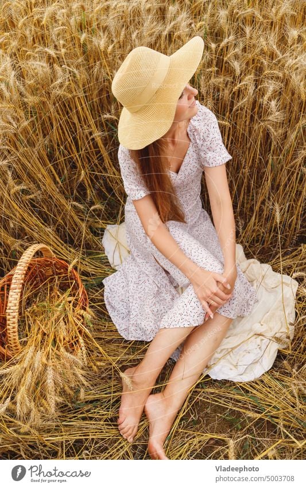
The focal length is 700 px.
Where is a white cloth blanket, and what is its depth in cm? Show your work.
Location: (243, 332)
Edge pixels: (105, 230), (287, 344)
Size in the image = sqrt((287 - 105)^2 + (344 - 230)^2) = 215 px
Physical size ≈ 79.5 cm
Depth = focal length * physical size / size in the image = 700 * 79.5 / 215 = 258.8 cm
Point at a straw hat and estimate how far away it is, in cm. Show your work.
Location: (153, 91)
Edge pixels: (121, 143), (196, 35)
Size in the image = sqrt((196 - 121)^2 + (143 - 35)^2) = 131 px
Physical size ≈ 40.5 cm
Depth = focal length * physical size / size in the image = 700 * 40.5 / 131 = 216.4 cm
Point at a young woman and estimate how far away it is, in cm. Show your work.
Location: (172, 237)
Edge pixels: (166, 458), (169, 56)
Size in the image = sqrt((169 - 166)^2 + (458 - 56)^2) = 402 px
Physical size ≈ 137.9 cm
Depth = focal length * physical size / size in the image = 700 * 137.9 / 402 = 240.1 cm
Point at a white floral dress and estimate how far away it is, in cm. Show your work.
Location: (196, 238)
Edge pixels: (149, 340), (202, 106)
Size in the image = sqrt((202 - 149)^2 + (340 - 106)^2) = 240 px
Physical size ≈ 87.7 cm
Depth = focal length * physical size / size in the image = 700 * 87.7 / 240 = 255.8 cm
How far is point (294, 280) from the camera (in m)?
2.641
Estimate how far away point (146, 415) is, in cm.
240.3
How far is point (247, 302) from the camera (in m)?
2.588
